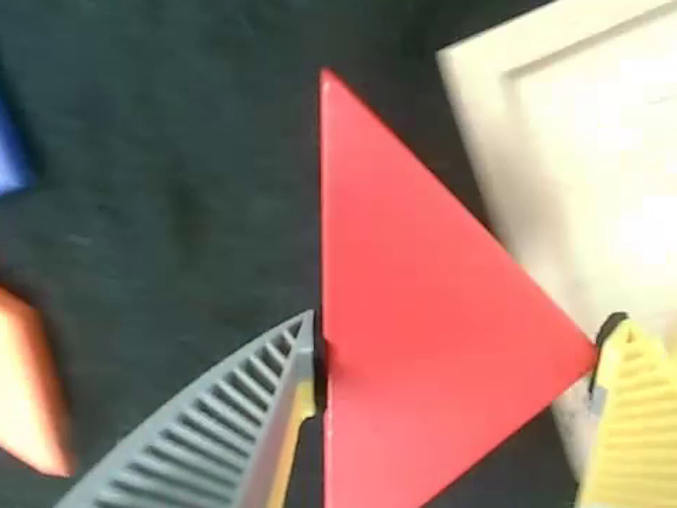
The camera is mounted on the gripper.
Report the point-to-point distance between the spot at (98, 393) and the spot at (567, 195). (Unit: metres) Digits only.
0.136
Of the spot at (567, 195) and the spot at (206, 392), which one is farther from the camera?
spot at (567, 195)
The spot at (503, 416) is how far from the camera? (Unit: metres) Digits only.
0.119
Estimate how far from the lens the spot at (646, 291) is. (Unit: metres) Digits only.
0.164
distance camera the spot at (98, 393)
(Unit: metres) Digits only.
0.182
The spot at (548, 324) is how far from the camera? (Unit: metres) Digits only.
0.114
